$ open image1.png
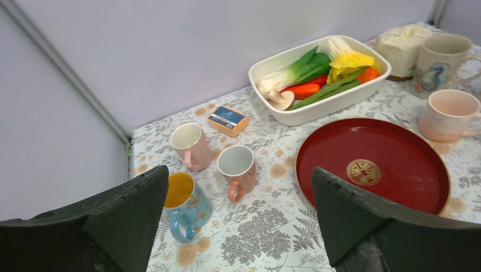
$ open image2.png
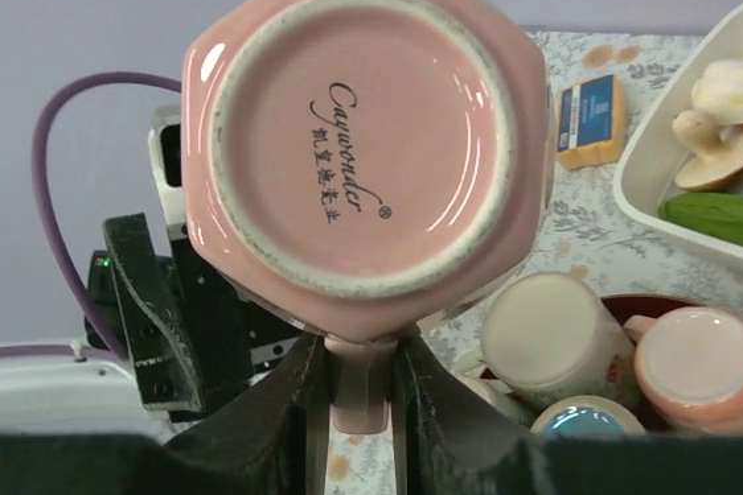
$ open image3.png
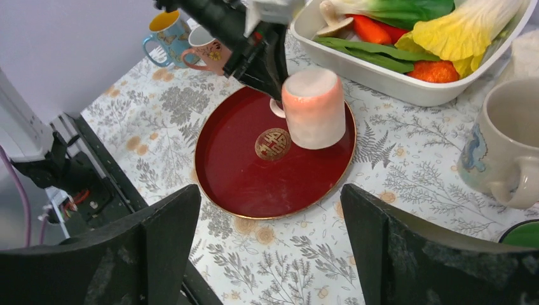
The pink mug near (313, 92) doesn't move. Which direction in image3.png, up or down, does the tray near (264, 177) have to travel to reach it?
up

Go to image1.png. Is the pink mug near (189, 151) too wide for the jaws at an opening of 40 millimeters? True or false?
True.

